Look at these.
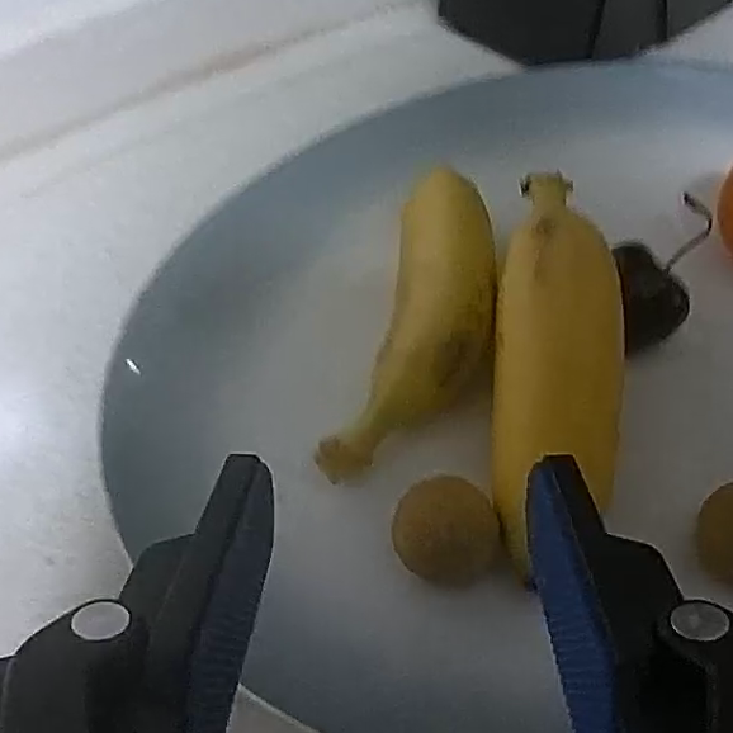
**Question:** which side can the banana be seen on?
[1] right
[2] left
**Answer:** [1] right

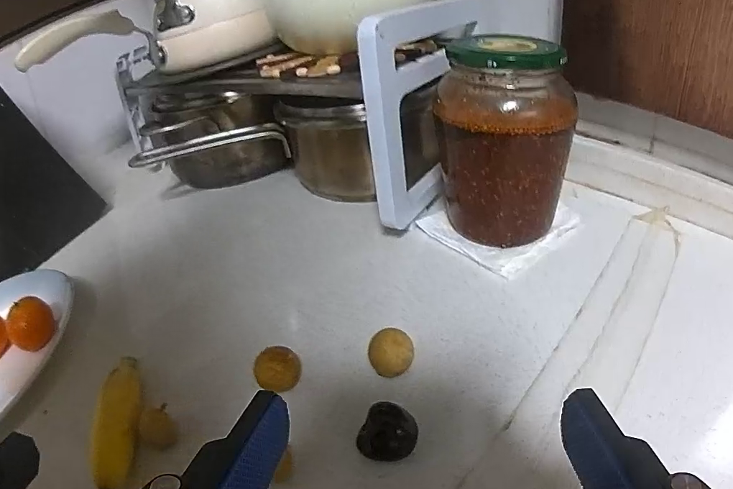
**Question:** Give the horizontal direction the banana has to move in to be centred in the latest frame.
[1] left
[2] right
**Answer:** [2] right

